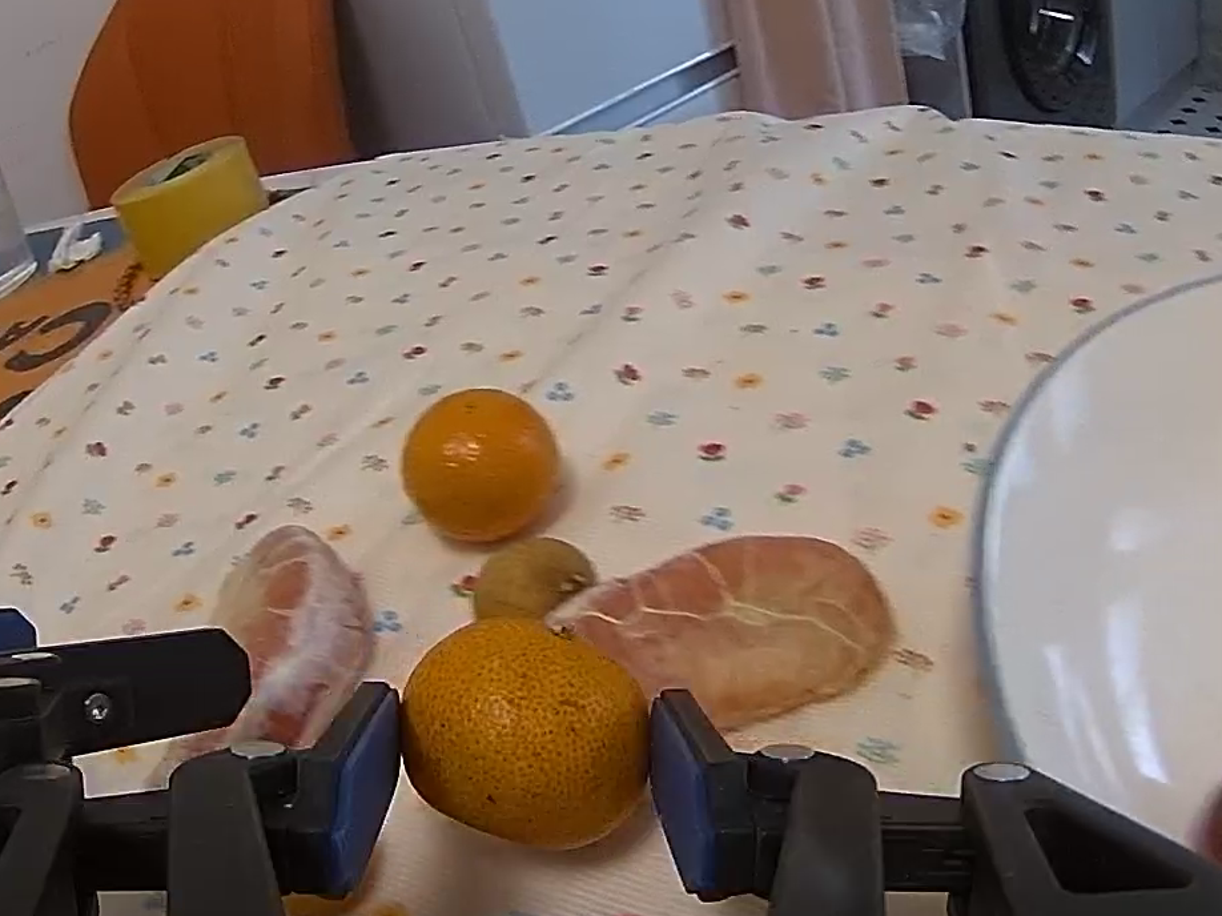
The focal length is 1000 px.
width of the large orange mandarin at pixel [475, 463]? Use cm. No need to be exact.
Around 4 cm, I'd say.
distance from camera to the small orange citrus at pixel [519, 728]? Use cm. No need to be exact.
Looks like 13 cm.
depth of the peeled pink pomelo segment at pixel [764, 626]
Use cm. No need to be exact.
19 cm, roughly.
